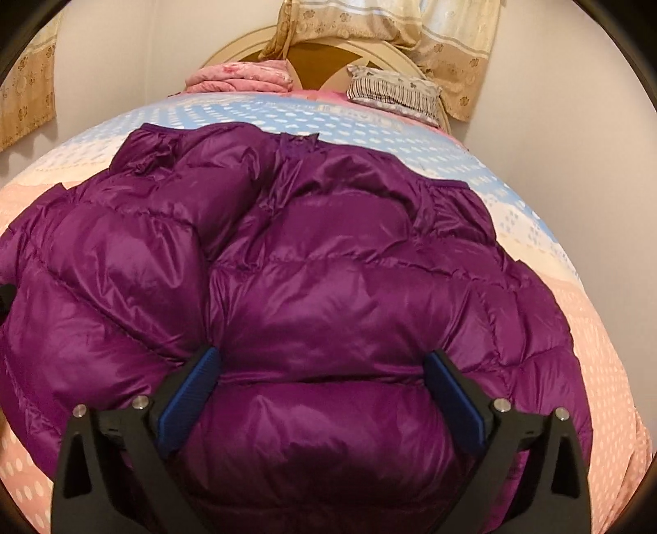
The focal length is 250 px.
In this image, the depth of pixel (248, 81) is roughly 93.4 centimeters.
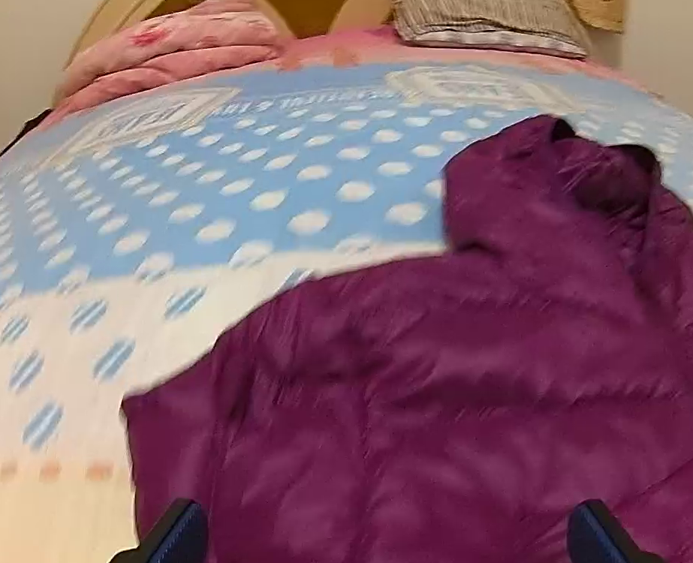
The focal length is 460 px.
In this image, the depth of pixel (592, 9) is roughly 124.6 centimeters.
